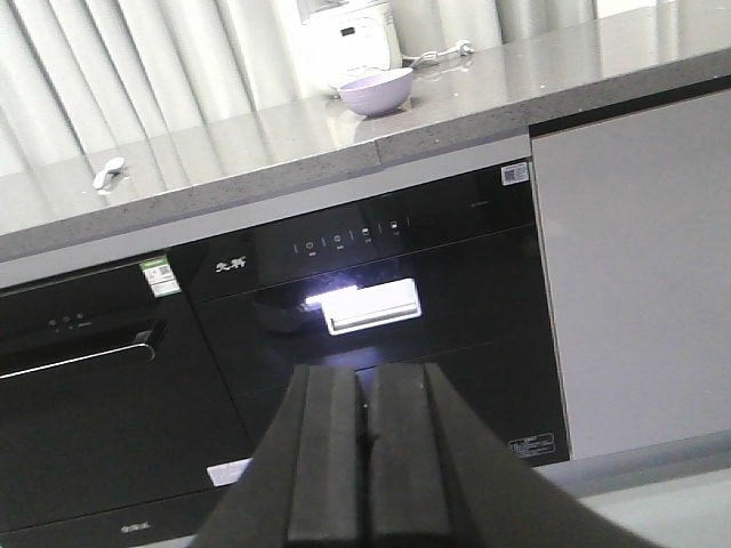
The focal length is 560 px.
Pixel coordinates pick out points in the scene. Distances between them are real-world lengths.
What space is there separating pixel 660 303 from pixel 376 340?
490mm

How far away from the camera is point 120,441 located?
107.6cm

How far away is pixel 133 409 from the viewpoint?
1048 mm

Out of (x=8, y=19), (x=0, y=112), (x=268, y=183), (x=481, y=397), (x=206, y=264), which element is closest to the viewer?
(x=268, y=183)

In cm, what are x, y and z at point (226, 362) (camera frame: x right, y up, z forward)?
(-25.0, -19.3, 101.8)

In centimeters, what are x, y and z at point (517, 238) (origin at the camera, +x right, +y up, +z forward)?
(24.9, 2.8, 92.7)

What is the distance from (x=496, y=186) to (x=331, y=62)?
54.3 centimetres

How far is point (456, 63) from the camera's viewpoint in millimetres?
1308

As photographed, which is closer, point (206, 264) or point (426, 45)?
point (206, 264)

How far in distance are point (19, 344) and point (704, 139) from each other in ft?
3.816

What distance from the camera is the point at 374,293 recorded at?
3.179 ft

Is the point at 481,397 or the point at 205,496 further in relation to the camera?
the point at 205,496

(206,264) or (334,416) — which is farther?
(206,264)

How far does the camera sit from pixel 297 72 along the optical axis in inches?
56.63

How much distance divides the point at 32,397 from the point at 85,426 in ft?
0.344

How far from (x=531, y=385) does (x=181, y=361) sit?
0.636 meters

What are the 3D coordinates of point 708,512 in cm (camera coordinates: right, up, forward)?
(63.9, -48.0, 106.2)

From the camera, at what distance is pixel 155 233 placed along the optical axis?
0.915m

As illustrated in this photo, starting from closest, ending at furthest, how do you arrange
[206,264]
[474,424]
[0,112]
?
[474,424]
[206,264]
[0,112]

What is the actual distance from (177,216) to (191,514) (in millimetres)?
644

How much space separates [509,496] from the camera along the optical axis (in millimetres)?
70

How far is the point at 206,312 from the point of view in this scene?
3.206 ft

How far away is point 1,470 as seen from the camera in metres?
1.097
